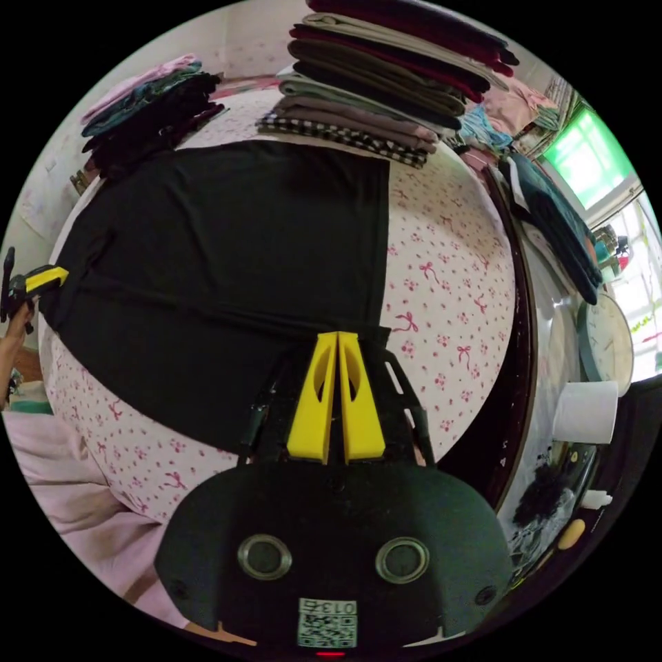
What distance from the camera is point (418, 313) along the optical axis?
236mm

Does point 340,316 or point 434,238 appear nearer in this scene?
point 340,316

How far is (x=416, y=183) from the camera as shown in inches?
11.86

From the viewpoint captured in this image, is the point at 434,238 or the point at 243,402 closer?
the point at 243,402

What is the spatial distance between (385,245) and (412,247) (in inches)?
1.81

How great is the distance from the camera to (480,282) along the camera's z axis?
26.8 centimetres

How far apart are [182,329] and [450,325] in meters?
0.350

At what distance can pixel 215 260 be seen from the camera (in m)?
0.214

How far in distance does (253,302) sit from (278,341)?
0.182 feet

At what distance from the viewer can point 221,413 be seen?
181 mm

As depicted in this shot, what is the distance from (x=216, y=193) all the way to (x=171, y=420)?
343 mm

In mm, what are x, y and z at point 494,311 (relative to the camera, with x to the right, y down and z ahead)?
(286, -42, 260)

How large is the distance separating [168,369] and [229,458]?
0.126 m

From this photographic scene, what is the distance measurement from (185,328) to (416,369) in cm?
28.5

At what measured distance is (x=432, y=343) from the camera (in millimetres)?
230

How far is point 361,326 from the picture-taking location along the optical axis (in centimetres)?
21.7

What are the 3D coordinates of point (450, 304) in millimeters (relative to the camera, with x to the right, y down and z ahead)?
(177, -45, 247)

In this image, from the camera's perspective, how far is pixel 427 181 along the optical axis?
31.1 centimetres

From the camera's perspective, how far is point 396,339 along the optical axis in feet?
0.736

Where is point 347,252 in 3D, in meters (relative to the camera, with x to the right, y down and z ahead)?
(0.025, -0.108, 0.238)

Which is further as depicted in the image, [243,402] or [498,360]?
[498,360]
